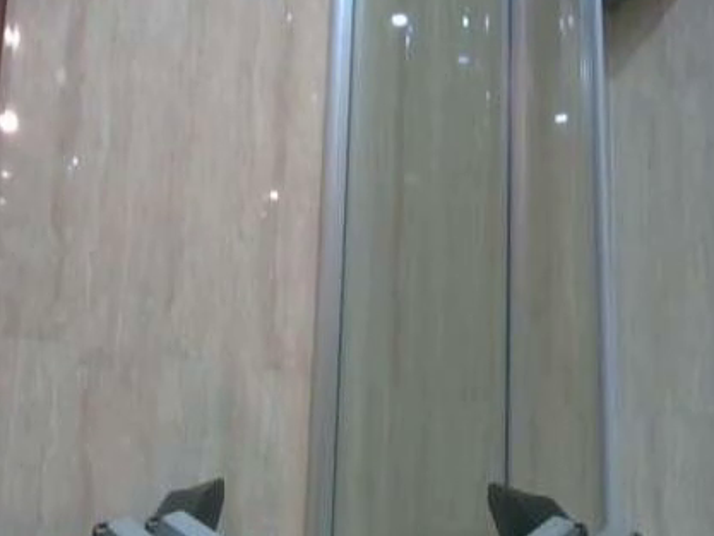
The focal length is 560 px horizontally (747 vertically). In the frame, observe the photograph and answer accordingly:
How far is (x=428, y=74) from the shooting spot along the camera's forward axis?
32.57 inches

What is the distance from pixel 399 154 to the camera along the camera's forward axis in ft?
2.827

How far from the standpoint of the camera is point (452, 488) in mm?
673

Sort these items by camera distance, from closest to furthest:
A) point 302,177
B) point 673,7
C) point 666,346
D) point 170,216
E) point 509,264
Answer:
point 509,264, point 170,216, point 302,177, point 666,346, point 673,7

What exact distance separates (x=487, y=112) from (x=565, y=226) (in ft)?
0.528

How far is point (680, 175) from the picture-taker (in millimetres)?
1336

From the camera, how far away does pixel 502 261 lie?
0.652 m

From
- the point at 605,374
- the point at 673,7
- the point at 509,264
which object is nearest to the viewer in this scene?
the point at 605,374

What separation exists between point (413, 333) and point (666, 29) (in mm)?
1063

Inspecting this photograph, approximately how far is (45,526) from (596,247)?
70.7cm

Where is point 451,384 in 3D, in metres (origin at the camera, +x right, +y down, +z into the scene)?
(0.119, 0.110, 0.701)

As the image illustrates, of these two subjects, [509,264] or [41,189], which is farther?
[41,189]

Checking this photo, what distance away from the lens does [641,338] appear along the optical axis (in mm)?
1344

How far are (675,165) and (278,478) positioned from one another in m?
1.086

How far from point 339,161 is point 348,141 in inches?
1.20

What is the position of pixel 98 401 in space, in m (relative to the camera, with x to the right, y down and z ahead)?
(-0.352, 0.136, 0.736)

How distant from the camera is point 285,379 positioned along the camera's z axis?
89.1 centimetres

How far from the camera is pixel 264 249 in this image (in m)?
0.900

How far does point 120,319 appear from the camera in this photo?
0.766 meters

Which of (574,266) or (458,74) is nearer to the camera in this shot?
(574,266)

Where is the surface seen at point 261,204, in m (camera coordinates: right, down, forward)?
(-0.155, -0.077, 0.905)

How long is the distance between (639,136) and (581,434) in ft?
3.463
